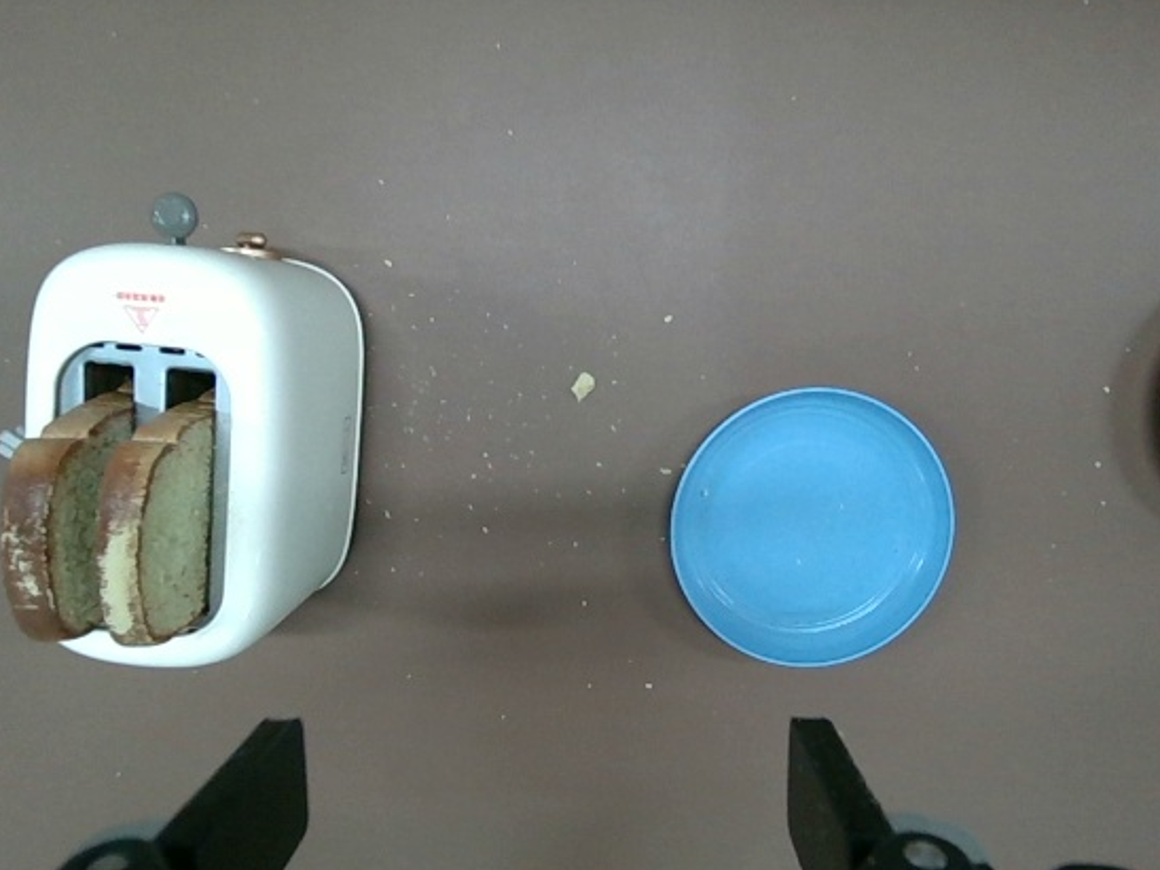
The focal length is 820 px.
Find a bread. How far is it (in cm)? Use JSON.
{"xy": [51, 490], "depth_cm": 35.4}
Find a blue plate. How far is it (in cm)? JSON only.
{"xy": [813, 502], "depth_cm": 58.3}
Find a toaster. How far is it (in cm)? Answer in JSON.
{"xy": [244, 322], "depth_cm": 40.7}
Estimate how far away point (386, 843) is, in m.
0.61
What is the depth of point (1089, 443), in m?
0.58
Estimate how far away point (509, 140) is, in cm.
55.3
